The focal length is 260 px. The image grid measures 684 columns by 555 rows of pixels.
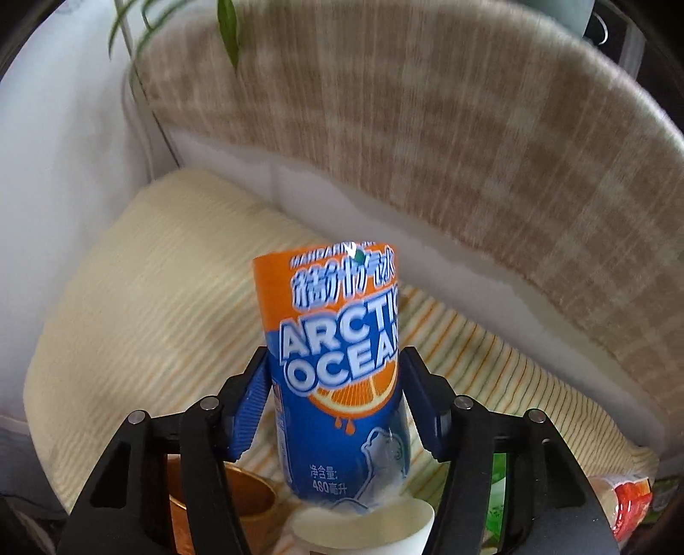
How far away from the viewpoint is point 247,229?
0.704 ft

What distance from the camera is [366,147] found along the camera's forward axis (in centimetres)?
12.2

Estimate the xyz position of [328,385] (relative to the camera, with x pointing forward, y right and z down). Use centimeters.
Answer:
(8.1, -0.3, 3.3)

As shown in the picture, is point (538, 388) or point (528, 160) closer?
point (528, 160)

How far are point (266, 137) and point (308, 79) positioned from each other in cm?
6.6

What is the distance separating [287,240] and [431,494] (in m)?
0.213

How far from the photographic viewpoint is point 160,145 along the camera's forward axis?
257 millimetres

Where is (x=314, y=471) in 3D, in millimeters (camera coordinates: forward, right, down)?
(79, -8, 69)

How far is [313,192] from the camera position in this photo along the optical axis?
0.609ft

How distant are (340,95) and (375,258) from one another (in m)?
0.084

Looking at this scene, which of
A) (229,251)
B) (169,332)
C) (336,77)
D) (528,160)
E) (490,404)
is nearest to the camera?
(528,160)

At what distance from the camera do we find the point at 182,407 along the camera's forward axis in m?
0.144

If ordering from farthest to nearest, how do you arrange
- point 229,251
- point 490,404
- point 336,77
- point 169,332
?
point 229,251
point 169,332
point 490,404
point 336,77

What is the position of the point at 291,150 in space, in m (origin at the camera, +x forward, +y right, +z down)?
(0.158, -0.030, -0.089)

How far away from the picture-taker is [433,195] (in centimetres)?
12.0

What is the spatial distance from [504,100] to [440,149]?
0.039 metres

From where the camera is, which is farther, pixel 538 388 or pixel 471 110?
pixel 538 388

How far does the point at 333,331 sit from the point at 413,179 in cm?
8.7

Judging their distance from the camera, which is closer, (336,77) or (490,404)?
(336,77)

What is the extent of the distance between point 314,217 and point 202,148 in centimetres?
15.6

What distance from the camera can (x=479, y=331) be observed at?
16.9 centimetres

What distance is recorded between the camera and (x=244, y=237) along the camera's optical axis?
8.28 inches

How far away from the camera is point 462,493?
39 mm
